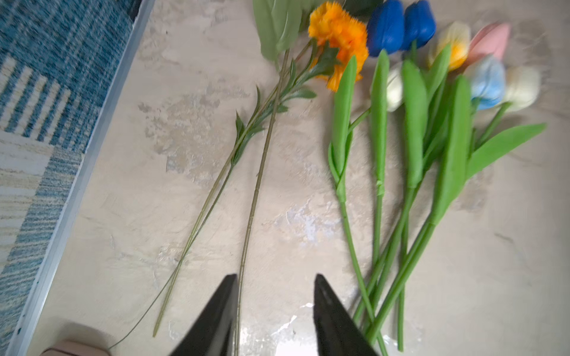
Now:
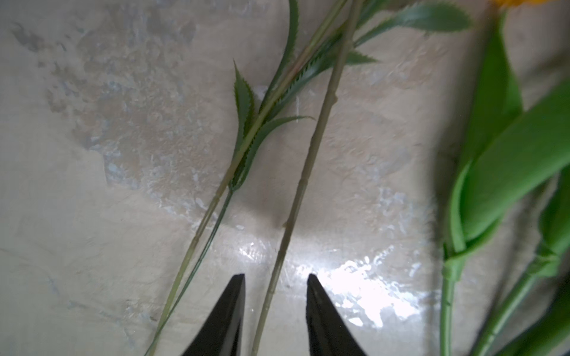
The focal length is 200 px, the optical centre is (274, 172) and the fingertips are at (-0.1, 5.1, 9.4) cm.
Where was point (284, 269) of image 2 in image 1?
[258, 212]
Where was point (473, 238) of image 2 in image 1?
[341, 172]
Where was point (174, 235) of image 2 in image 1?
[198, 198]
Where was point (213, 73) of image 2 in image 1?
[226, 118]
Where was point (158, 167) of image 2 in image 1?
[195, 160]
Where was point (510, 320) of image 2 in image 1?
[385, 233]
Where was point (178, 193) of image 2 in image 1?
[204, 173]
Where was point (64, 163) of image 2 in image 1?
[144, 162]
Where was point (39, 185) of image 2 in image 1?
[126, 175]
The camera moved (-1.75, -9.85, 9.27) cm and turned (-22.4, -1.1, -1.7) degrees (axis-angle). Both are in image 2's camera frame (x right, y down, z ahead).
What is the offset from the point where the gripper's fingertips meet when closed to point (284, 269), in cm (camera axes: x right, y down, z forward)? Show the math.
Same point in image 1: (258, 212)
Lens distortion: small
Without the rotation = (258, 212) rotated by (22.4, 1.1, 1.7) degrees = (262, 132)
Parallax in y = 132 − 269 = -137 px
Pixels from centre = 132 − 172 = -40 px
Depth = (focal length × move down − pixels from centre × move ahead) / parallax = (200 × (-9.85) − (-40) × 9.27) / (-137) = (-1970 − (-370.8)) / (-137) = -1599.2 / (-137) = 11.7 cm
Right of the camera ≈ 0.6 cm
Down from the camera ≈ 5.4 cm
Offset = (right, down, depth) − fingertips = (0.6, 5.4, 11.7) − (-0.1, 5.1, 9.4) = (0.7, 0.3, 2.3) cm
Between the fingers? no
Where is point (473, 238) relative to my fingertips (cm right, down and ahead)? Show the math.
Same point in image 1: (341, 172)
Lens distortion: small
Without the rotation = (341, 172) rotated by (22.4, 1.1, 1.7) degrees = (352, 92)
Parallax in y = 92 − 238 = -146 px
Pixels from centre = 92 − 172 = -80 px
Depth = (focal length × move down − pixels from centre × move ahead) / parallax = (200 × (-9.85) − (-80) × 9.27) / (-146) = (-1970 − (-741.6)) / (-146) = -1228.4 / (-146) = 8.4 cm
Right of the camera ≈ 8.5 cm
Down from the camera ≈ 2.6 cm
Offset = (right, down, depth) − fingertips = (8.5, 2.6, 8.4) − (-0.1, 5.1, 9.4) = (8.6, -2.5, -1.0) cm
Between the fingers? no
